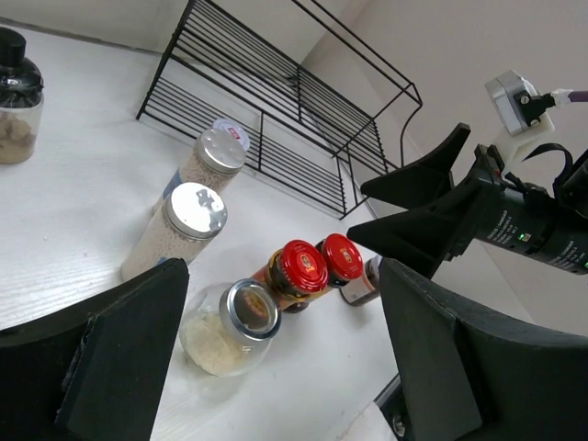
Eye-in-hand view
Input: What distance separates the round jar at (230,322) from the spot at (506,352)? Answer in cm. Digits only.
Output: 31.3
Input: Depth difference? the spot at (373,45) vs. the round jar at (230,322). Answer in cm. Digits only.
Output: 52.1
Input: I need to know which is nearer the camera, the spot at (354,239) or the spot at (370,203).
Output: spot at (354,239)
Input: How far is the spot at (373,45) from the spot at (48,145)? Answer in cm. Digits only.
Output: 73.8
Input: does the spot at (338,65) sit closer to the lens than the spot at (210,74) does
Output: nope
Input: Say how far the spot at (210,74) is from the spot at (338,65). Answer in cm. Digits only.
Output: 37.4
